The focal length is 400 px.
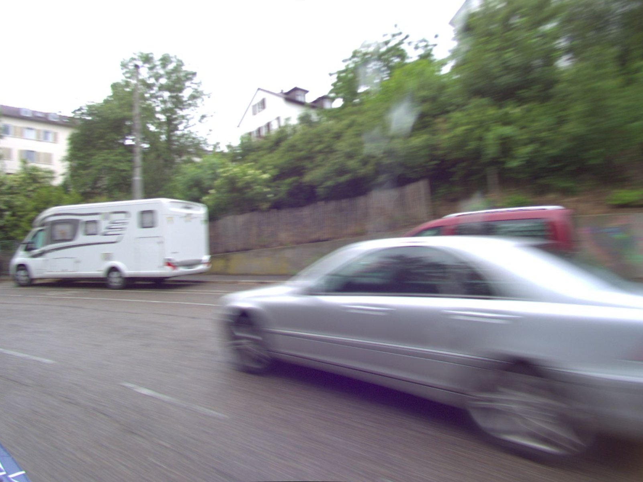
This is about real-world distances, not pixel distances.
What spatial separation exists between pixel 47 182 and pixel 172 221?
593 inches

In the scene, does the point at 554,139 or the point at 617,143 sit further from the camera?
the point at 617,143

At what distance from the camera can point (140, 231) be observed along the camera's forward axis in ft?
39.8

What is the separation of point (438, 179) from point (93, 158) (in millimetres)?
32390

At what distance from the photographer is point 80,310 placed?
8.90 metres

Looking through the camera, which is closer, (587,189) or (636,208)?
(636,208)

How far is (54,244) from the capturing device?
42.8 feet

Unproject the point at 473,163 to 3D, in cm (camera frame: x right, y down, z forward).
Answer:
(509, -253, 1378)

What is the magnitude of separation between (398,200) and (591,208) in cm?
716

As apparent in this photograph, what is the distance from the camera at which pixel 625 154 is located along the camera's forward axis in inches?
493

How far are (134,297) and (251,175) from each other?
723cm

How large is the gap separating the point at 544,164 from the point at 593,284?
35.1ft

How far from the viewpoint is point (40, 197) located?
18.9 metres

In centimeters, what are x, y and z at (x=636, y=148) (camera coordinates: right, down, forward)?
(802, -231, 1063)

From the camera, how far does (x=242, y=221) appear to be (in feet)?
55.5

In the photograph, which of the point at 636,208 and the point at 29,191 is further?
the point at 29,191

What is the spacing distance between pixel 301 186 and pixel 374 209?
5744 millimetres

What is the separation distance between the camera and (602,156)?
1153 centimetres

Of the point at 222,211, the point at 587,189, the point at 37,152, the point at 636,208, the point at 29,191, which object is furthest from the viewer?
the point at 37,152

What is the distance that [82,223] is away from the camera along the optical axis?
12725 mm

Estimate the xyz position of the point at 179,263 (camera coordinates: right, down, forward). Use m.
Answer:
(-4.48, 0.69, 12.46)

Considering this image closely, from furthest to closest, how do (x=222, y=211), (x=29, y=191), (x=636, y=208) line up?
(x=29, y=191)
(x=222, y=211)
(x=636, y=208)

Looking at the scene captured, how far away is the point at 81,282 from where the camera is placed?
13343 mm
